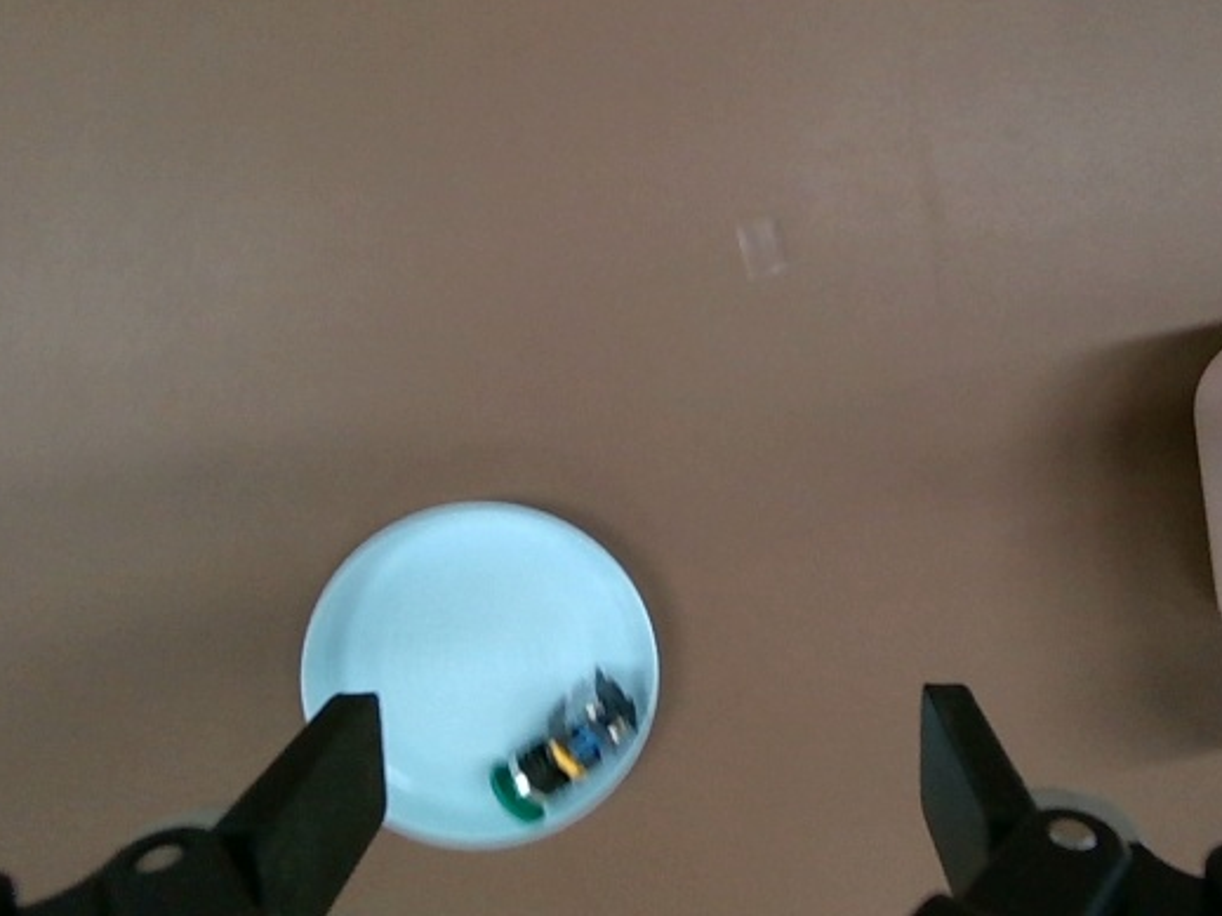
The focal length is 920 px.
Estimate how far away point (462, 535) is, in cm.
48.9
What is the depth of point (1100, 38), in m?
0.508
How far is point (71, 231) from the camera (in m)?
0.462
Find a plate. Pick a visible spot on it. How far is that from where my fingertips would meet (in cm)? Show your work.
Where the fingertips would meet: at (658, 706), depth ~ 16.4 cm
Plate: at (476, 611), depth ~ 49.4 cm
Ahead = object depth - fingertip depth = 49.4 - 16.4 = 33.0 cm
Right of the fingertips ~ -11.9 cm
Down from the fingertips ~ 7.3 cm
Distance = sqrt(ahead**2 + right**2 + down**2) = sqrt(33.0**2 + (-11.9)**2 + 7.3**2) = 35.8 cm
